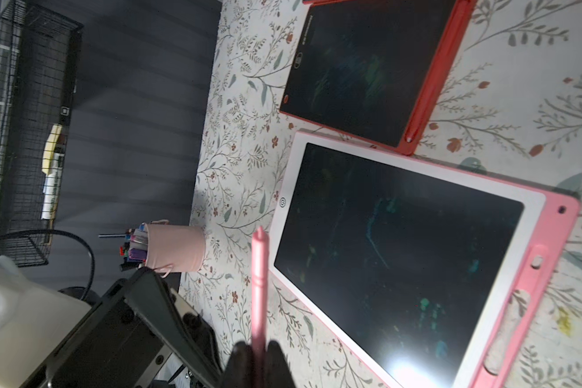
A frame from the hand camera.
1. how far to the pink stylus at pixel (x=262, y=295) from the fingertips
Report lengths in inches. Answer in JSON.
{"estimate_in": 0.8}
